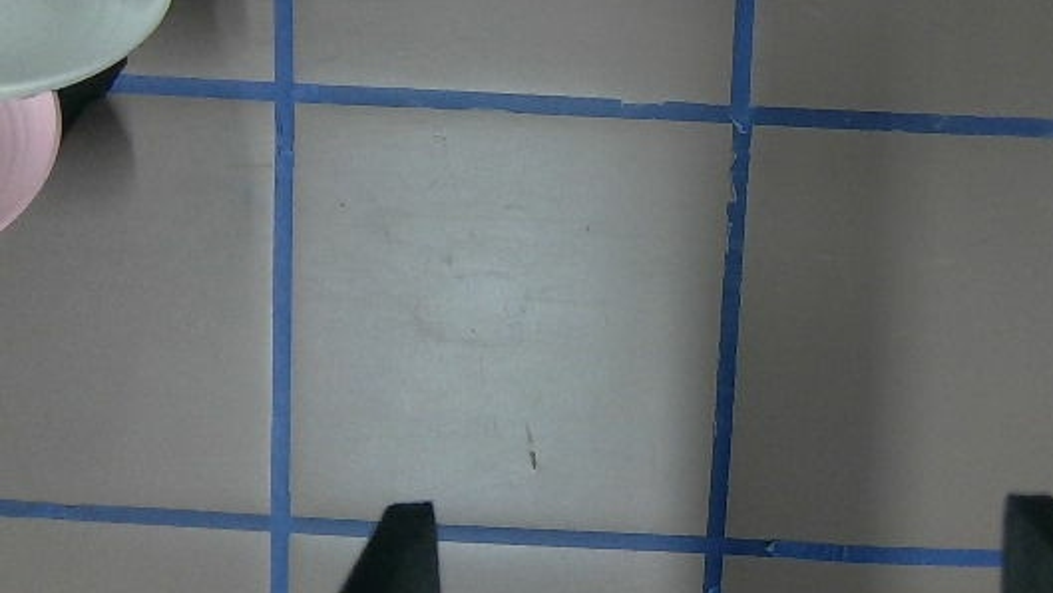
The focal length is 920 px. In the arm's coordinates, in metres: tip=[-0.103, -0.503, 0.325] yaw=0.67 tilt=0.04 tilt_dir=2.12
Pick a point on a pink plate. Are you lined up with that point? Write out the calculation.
Pink plate: pixel (28, 118)
Spot straight below the gripper: (667, 249)
Gap right in the picture ≈ -0.318 m
Gap up in the picture ≈ 0.075 m
Picture right, in the arm's axes = (cos(yaw), sin(yaw)) = (cos(0.67), sin(0.67)) = (0.784, 0.621)
Picture up, in the arm's axes = (-sin(yaw), cos(yaw)) = (-0.621, 0.784)
Move = gap right × picture right + gap up × picture up = -0.318 × (0.784, 0.621) + 0.075 × (-0.621, 0.784) = (-0.296, -0.139) m
New position = tip + move = (-0.103, -0.503) + (-0.296, -0.139) = (-0.399, -0.642) m
Distance to move = √((-0.296)² + (-0.139)²) = 0.327 m
Lined up (within 0.02 m)? 0.327 ≥ 0.02, so no
